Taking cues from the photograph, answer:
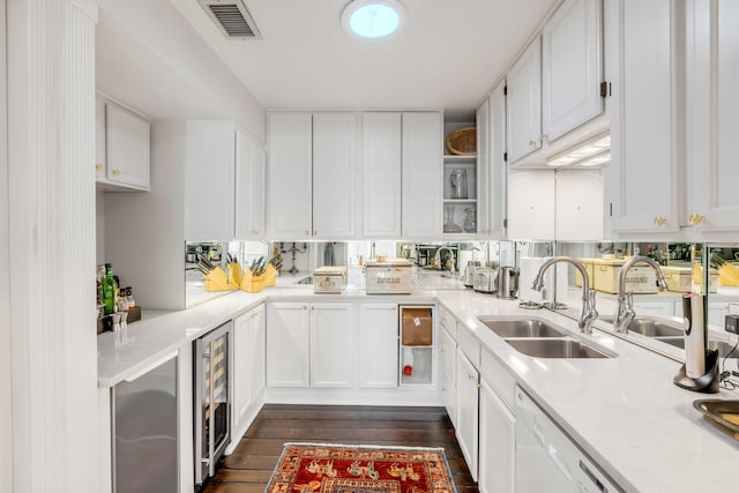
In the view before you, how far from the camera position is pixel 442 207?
3.51 metres

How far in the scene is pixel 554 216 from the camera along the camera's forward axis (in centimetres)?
268

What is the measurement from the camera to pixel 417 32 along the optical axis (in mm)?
2215

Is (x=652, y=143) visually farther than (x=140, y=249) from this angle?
No

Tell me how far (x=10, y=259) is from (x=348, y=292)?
97.2 inches

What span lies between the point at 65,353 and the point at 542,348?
79.0 inches

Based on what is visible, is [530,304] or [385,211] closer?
[530,304]

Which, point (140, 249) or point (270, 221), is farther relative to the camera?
point (270, 221)

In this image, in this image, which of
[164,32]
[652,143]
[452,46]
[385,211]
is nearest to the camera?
[652,143]

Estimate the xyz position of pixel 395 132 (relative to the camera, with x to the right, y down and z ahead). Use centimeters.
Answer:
(24, -105, 348)

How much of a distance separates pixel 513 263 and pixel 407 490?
1.98 metres

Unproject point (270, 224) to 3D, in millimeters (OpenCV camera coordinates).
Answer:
(-913, -203, 3508)

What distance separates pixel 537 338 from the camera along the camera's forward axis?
6.23ft

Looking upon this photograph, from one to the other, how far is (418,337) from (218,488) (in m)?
1.73

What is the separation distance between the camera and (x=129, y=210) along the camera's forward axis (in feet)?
8.25

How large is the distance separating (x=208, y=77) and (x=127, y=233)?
45.4 inches

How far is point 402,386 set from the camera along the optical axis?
3.18 meters

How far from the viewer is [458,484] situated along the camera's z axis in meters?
2.16

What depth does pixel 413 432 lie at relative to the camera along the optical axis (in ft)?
8.98

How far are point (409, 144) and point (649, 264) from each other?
2300 mm

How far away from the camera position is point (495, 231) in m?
3.09

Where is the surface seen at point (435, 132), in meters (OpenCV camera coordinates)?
(0.61, -1.04, 3.47)

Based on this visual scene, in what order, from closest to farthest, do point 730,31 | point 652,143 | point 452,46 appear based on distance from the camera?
point 730,31 → point 652,143 → point 452,46
